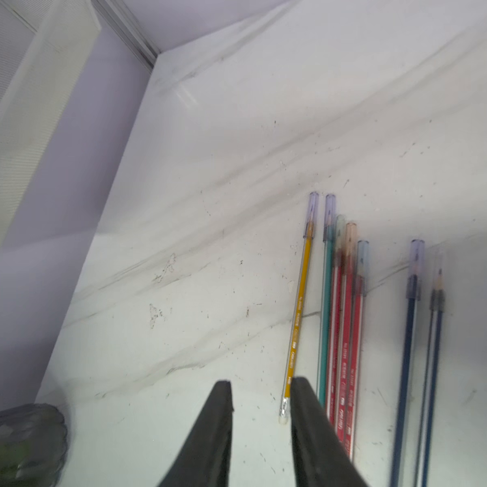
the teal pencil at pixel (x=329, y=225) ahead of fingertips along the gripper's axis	0.187 m
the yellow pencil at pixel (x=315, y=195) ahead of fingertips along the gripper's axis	0.217 m
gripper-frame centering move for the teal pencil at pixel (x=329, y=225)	right 0.069 m, then down 0.024 m
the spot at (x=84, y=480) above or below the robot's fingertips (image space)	below
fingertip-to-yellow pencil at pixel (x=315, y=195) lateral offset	right 0.059 m
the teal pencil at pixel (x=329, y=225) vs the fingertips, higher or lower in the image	higher
